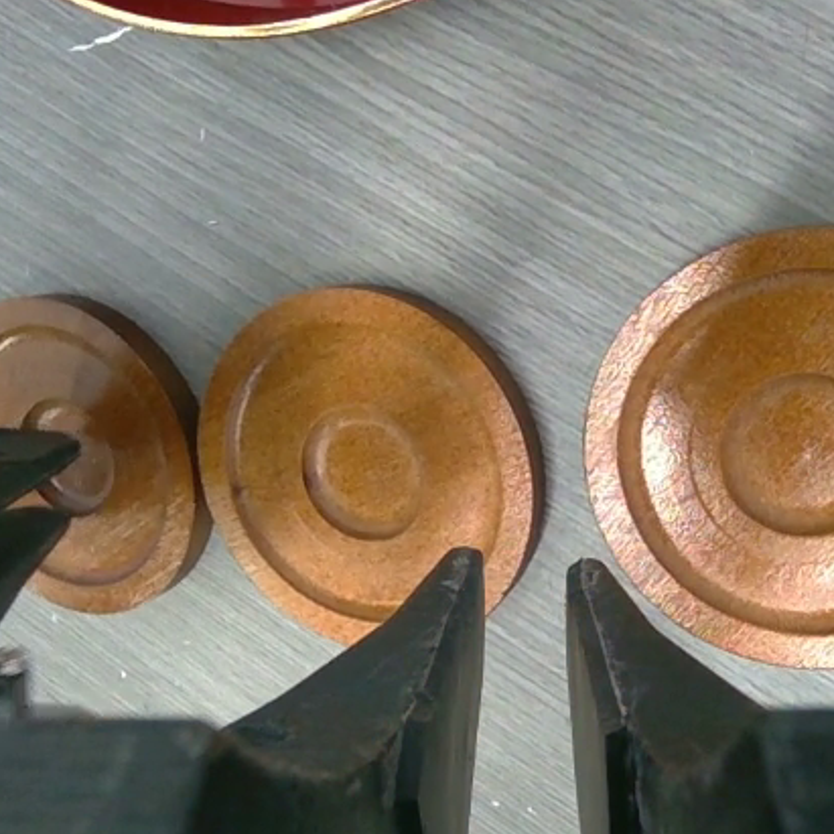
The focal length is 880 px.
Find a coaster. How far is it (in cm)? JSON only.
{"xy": [820, 427], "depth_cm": 21.3}
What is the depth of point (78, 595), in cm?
30.5
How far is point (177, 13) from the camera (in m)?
0.222
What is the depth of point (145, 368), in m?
0.269
